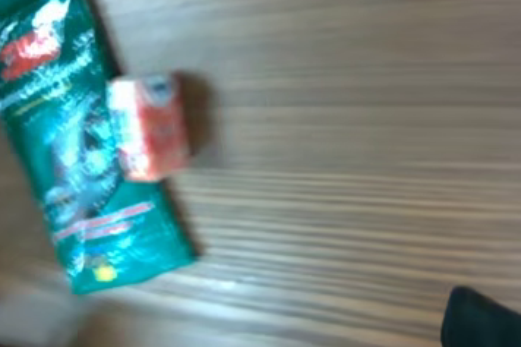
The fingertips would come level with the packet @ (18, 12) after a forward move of 332mm.
